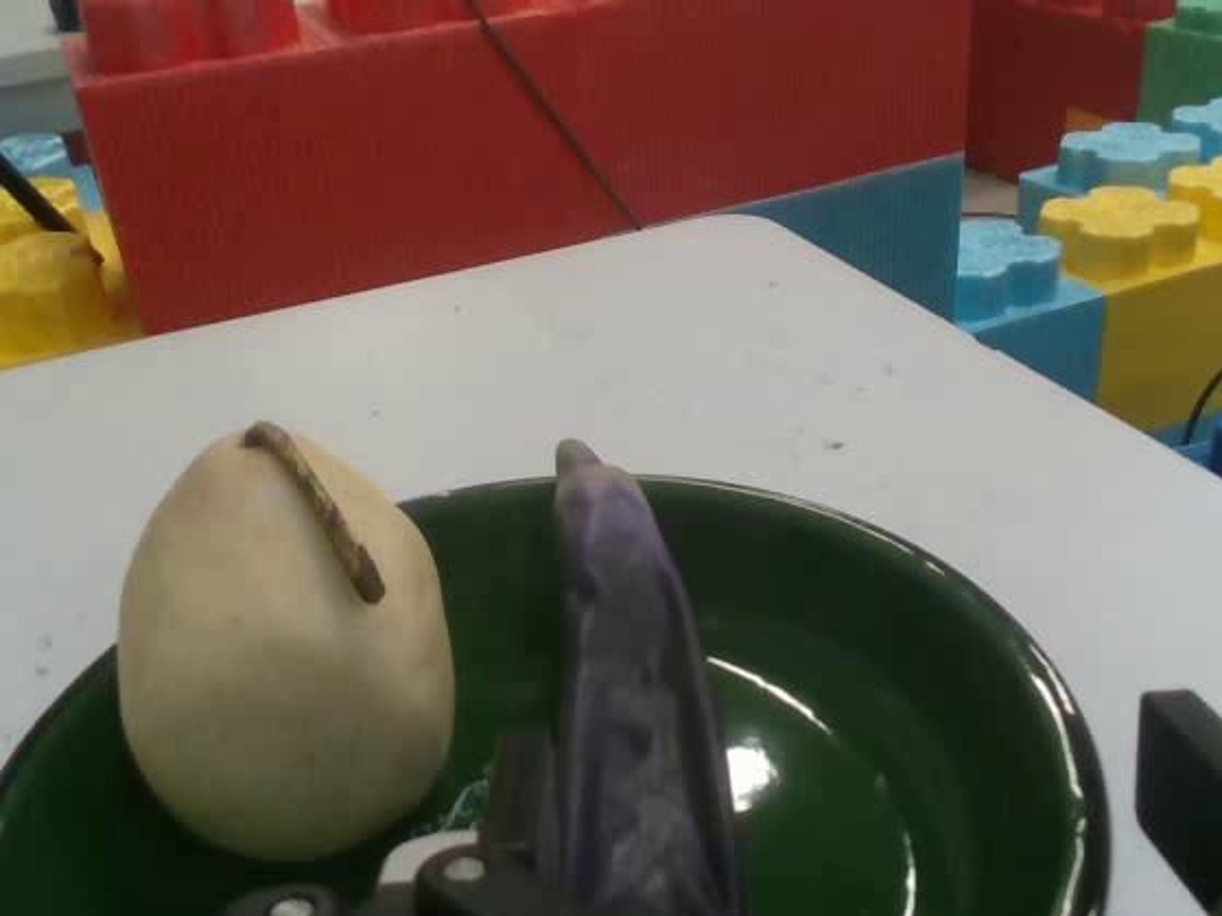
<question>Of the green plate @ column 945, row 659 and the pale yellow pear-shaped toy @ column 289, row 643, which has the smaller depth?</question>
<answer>pale yellow pear-shaped toy</answer>
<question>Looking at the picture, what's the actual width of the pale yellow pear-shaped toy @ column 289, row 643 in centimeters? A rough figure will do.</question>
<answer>6</answer>
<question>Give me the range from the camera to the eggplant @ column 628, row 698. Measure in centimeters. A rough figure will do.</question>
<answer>27</answer>
